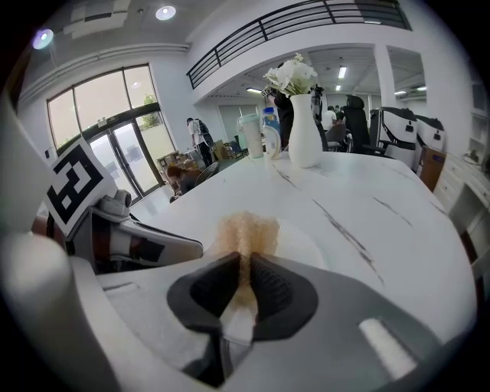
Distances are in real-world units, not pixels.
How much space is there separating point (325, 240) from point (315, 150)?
0.256 metres

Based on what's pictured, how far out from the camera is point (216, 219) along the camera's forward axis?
0.223 m

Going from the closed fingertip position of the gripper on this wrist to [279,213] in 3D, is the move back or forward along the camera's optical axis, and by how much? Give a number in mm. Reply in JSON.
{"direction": "forward", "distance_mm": 91}

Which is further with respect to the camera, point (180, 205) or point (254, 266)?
point (180, 205)

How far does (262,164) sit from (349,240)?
362 mm

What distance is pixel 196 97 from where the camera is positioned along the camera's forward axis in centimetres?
320.7

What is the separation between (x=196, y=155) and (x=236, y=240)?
13.537 feet

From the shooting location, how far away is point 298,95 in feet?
0.736

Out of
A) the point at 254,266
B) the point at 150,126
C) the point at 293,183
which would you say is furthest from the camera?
the point at 150,126

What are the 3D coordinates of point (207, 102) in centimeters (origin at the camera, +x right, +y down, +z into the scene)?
(-152.0, -367.2, 373.7)

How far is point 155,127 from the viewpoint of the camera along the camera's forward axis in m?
2.955

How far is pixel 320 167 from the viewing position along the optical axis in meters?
0.301

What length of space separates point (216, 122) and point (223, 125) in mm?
321

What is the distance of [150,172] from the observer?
3107 millimetres

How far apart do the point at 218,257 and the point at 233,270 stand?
0.060ft

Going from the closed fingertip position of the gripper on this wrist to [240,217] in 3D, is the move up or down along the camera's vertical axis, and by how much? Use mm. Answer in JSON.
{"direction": "up", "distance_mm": 29}

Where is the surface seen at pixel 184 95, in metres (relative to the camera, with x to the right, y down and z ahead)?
(-2.196, -3.589, 3.064)

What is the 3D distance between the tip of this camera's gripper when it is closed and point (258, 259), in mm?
23

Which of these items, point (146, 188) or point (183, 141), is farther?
point (183, 141)

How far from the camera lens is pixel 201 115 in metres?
3.739

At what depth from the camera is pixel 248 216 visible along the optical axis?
0.125 m

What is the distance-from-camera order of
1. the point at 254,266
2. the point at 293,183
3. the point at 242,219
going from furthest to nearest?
the point at 293,183 > the point at 242,219 > the point at 254,266

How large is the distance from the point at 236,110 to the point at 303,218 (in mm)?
6001

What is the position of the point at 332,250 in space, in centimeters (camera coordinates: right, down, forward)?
(11.0, 7.0, 11.6)

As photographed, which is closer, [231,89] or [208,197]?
[208,197]

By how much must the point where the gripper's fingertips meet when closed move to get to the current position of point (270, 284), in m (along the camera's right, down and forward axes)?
(0.025, 0.012, -0.037)

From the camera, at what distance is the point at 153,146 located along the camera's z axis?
3067mm
